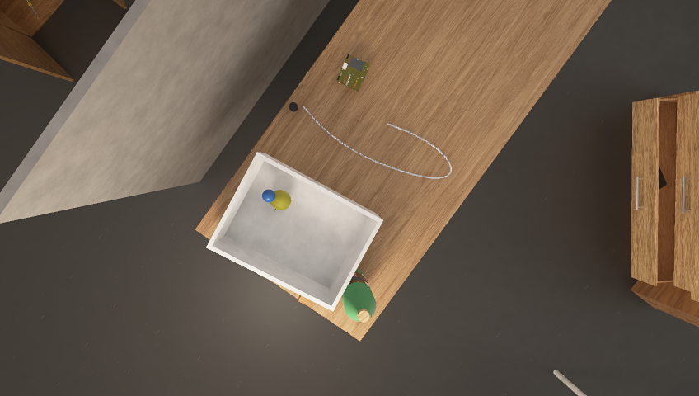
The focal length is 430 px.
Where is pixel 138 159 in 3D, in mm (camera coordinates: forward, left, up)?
(1133, 559, 102)

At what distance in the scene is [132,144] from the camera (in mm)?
1030

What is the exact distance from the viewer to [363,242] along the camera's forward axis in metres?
1.252

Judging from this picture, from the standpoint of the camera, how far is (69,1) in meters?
1.915

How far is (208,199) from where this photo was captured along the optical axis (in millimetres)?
2046

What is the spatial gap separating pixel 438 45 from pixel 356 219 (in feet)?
2.004

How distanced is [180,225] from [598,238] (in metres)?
2.123

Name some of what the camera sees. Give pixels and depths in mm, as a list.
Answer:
- box (353, 73): 1308 mm
- bottle (358, 299): 1136 mm

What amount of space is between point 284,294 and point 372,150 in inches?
41.84

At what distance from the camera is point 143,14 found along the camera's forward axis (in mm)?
718

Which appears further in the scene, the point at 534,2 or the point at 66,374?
the point at 66,374

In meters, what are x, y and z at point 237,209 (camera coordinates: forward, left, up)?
(1.328, 0.348, -0.035)

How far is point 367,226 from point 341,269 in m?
0.164

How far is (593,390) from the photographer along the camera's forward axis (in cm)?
231.2

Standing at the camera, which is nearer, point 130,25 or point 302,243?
point 130,25

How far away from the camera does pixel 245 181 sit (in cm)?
117.1

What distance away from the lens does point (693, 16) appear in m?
2.165
